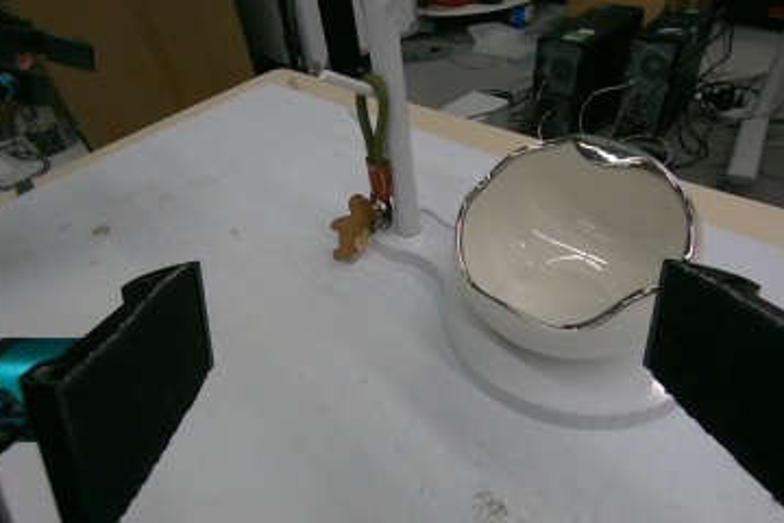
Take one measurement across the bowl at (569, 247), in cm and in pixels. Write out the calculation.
True size: about 12.5 cm
Edges: (509, 341), (630, 147)
Apparent size = sqrt((630 - 509)^2 + (341 - 147)^2) = 229 px
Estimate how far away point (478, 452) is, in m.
0.266
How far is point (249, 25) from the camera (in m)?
2.303
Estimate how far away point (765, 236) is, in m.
0.368
